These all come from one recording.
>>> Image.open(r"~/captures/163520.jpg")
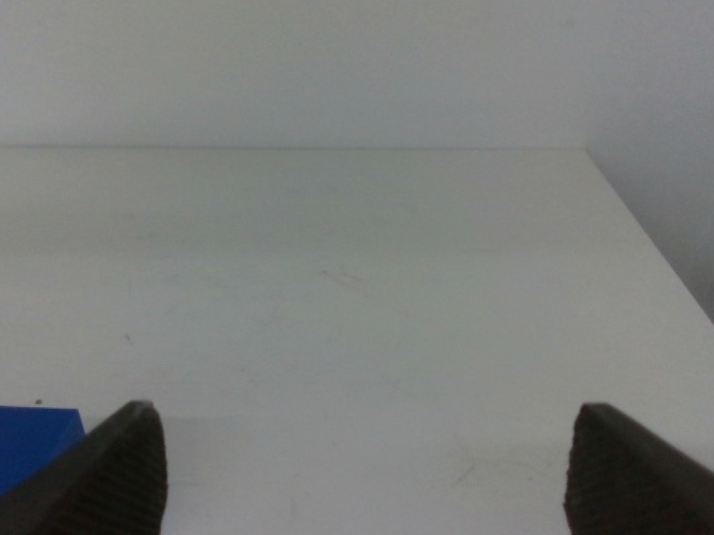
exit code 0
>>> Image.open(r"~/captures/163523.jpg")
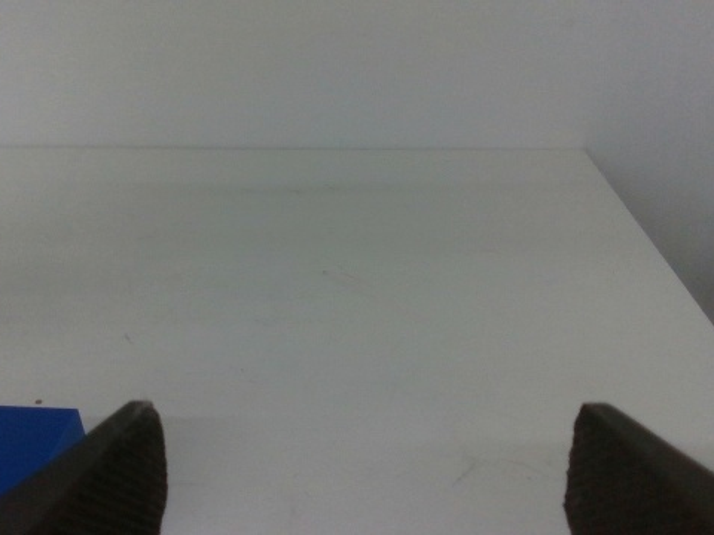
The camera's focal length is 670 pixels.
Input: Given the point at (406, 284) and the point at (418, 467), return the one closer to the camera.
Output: point at (418, 467)
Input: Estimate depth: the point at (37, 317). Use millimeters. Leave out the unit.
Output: 395
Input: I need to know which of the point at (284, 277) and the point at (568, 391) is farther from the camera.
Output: point at (284, 277)
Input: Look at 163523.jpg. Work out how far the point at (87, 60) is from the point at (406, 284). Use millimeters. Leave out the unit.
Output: 368
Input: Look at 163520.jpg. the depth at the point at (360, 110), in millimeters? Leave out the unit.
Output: 611
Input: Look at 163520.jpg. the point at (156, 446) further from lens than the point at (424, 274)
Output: no
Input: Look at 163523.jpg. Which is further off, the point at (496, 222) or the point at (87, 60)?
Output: point at (87, 60)
